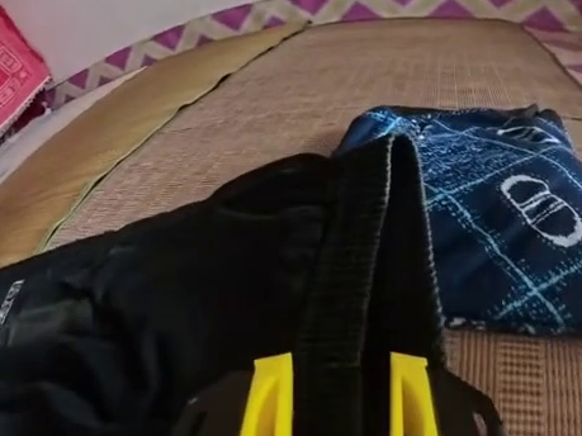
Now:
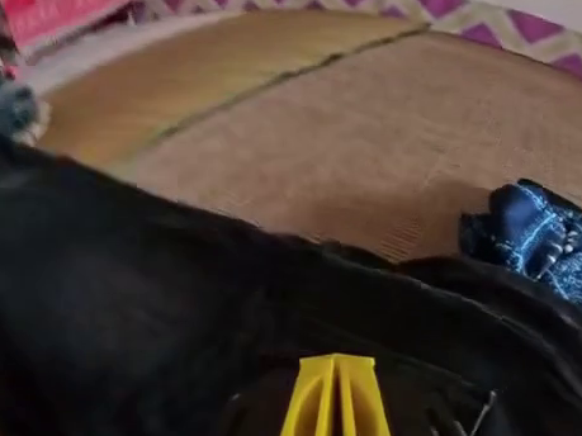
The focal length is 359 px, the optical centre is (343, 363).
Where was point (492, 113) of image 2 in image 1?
[367, 72]
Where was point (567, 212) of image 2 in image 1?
[424, 115]
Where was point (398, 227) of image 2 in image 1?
hidden
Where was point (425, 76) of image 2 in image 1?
[305, 65]
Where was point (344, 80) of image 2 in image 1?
[234, 94]
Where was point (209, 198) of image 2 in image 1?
[133, 216]
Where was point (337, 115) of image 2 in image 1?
[228, 122]
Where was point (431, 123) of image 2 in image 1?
[309, 99]
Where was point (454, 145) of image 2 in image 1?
[329, 107]
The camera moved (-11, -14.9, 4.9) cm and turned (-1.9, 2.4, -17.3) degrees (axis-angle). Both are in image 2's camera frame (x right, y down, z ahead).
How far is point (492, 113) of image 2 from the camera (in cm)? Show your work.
In image 1: (367, 72)
Lens distortion: too large to triangulate
Depth ≈ 76.8 cm
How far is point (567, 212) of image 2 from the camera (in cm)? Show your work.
In image 1: (424, 115)
Lens distortion: too large to triangulate
Depth ≈ 48.1 cm
